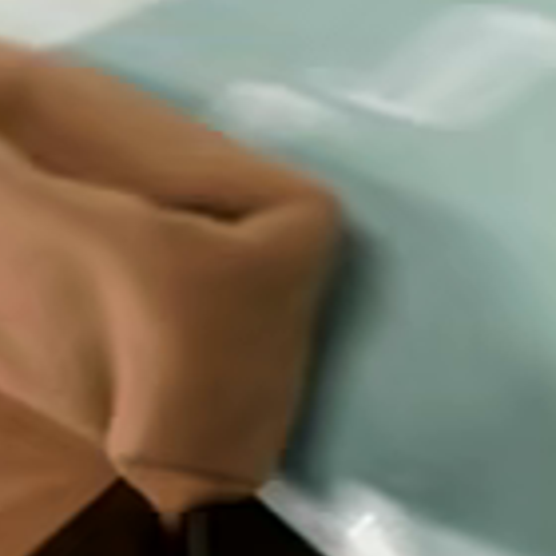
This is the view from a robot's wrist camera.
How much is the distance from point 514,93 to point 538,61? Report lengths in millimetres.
4 mm
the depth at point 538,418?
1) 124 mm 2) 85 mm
1
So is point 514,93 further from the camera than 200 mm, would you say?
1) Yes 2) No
2
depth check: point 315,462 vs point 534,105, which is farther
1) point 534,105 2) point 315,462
2
